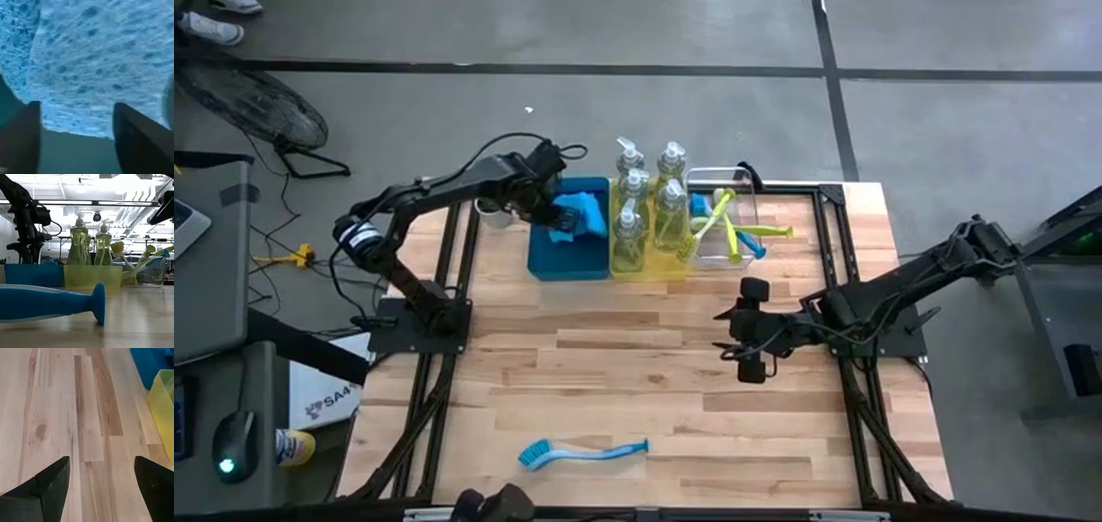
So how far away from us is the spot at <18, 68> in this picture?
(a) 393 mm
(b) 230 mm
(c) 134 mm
c
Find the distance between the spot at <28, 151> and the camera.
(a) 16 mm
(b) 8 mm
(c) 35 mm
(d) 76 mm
d
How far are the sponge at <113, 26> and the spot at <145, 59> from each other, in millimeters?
21 mm
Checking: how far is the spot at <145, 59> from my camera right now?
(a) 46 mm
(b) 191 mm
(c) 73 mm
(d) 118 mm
d
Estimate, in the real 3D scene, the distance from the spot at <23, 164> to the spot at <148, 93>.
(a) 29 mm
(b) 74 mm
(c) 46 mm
b
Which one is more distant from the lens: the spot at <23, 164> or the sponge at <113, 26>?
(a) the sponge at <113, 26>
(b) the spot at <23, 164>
a
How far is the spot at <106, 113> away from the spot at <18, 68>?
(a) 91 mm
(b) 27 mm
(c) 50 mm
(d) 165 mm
c
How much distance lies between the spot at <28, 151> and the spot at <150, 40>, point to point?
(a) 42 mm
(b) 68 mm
b
